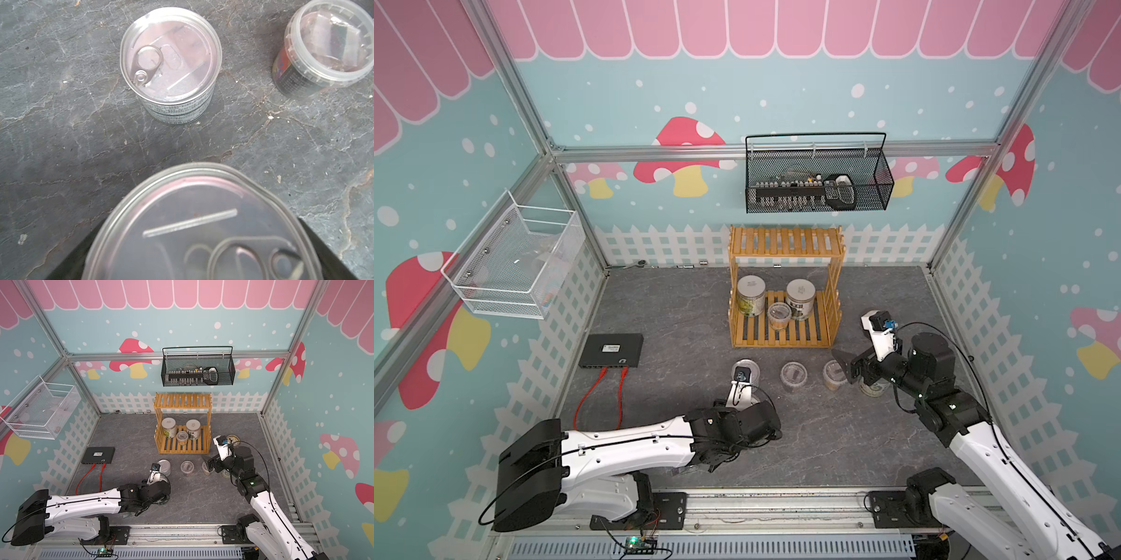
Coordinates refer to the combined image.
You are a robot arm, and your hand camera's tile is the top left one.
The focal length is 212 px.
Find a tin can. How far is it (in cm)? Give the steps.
Position in the image: (171, 63)
Opposite edges: (120, 50), (216, 78)
Span in the image = √((216 - 120)² + (78 - 50)²) = 100 px
Real span ≈ 7.3 cm
Depth = focal length · real span / span in the image = 212 · 7.3 / 100 = 15.5 cm
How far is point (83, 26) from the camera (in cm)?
22.9
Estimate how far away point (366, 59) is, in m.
0.161
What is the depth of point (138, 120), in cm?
20.5
